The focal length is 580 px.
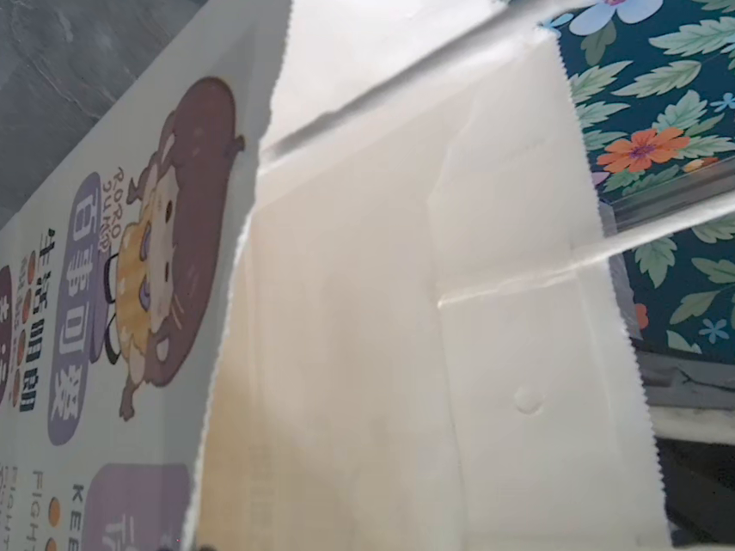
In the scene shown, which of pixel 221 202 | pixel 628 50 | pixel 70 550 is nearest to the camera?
pixel 221 202

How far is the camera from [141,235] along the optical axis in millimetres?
129

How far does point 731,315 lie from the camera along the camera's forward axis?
834mm

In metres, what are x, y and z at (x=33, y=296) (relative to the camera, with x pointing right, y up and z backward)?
(-0.130, -0.008, -0.200)

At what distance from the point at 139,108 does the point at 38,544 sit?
0.123 metres

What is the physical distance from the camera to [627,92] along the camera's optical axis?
70.8 cm

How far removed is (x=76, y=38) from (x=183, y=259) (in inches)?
14.23

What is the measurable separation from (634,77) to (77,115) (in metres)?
0.567

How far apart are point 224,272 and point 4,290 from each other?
0.203 metres

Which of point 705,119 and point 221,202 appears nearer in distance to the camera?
point 221,202

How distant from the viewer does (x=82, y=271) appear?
16.0 cm

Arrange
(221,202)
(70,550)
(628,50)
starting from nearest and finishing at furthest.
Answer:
(221,202)
(70,550)
(628,50)

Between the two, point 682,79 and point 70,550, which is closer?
point 70,550

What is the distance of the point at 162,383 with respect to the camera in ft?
0.352

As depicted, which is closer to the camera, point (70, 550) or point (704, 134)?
point (70, 550)

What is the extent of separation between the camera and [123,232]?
0.452 ft

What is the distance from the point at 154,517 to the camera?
0.326 ft

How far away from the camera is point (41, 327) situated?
0.183 metres

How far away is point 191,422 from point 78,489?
0.062m

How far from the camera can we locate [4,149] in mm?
319

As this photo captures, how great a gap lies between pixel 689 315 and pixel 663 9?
0.391 meters

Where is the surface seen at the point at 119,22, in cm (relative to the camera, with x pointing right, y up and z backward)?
(-19.4, 18.8, -41.2)

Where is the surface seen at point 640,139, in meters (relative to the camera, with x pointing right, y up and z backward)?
(0.298, 0.151, -0.788)
